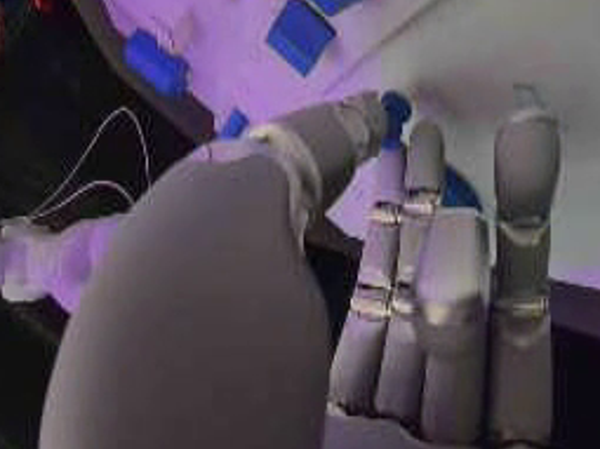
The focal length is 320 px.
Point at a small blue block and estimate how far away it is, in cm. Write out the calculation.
Position in the image: (300, 34)
Opposite edges: (278, 16), (320, 53)
Span in pixels = √((320 - 278)² + (53 - 16)²) = 56 px
Real span ≈ 2.0 cm
Depth = focal length × real span / span in pixels = 320 × 2.0 / 56 = 11.4 cm
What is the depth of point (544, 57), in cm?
7.8
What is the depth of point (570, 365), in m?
0.218
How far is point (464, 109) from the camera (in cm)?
12.0
